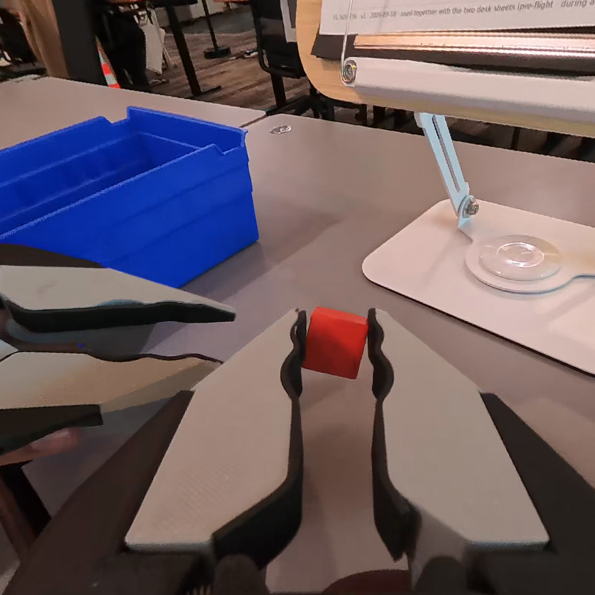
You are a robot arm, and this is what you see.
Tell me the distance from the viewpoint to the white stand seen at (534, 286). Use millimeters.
289

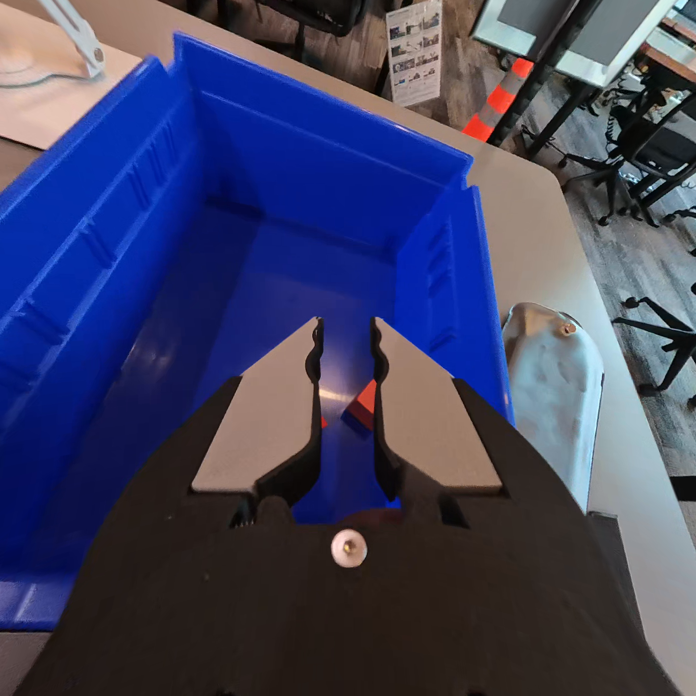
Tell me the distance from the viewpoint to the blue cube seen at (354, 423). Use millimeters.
211

